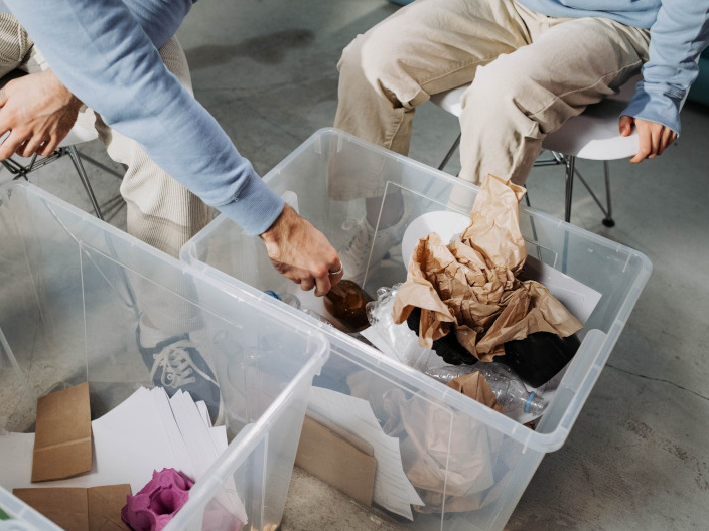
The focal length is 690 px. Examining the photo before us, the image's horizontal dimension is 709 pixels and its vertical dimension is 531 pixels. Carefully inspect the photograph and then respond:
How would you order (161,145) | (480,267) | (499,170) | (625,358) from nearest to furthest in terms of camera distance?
(161,145)
(480,267)
(499,170)
(625,358)

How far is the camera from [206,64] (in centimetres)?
204

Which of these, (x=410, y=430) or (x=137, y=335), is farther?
(x=137, y=335)

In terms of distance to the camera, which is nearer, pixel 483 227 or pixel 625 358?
pixel 483 227

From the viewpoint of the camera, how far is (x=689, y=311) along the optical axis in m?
1.47

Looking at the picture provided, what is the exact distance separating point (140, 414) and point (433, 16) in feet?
2.75

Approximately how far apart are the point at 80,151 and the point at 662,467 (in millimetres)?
1447

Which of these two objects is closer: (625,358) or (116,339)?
(116,339)

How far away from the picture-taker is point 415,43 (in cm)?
119

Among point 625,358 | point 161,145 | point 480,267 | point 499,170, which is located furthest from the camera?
point 625,358

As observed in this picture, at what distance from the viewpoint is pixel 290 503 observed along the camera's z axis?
3.50 feet

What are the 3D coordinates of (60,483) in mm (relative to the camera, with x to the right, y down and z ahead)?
(-438, 326, 1023)

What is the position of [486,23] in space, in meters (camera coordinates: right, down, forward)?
(0.24, -0.44, 1.25)

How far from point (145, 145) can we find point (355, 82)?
51 centimetres

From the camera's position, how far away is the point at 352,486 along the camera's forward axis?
1.04 meters

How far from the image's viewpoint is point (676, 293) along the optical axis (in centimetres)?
150

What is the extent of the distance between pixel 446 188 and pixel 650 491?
601 mm

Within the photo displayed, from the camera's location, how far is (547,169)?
1802mm

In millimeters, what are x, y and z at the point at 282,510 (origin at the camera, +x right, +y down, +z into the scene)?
(-107, 365, 1025)

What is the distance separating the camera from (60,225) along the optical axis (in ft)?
3.21

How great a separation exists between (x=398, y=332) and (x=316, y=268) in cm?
21

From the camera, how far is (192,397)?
42.5 inches

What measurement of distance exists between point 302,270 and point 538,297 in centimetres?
34
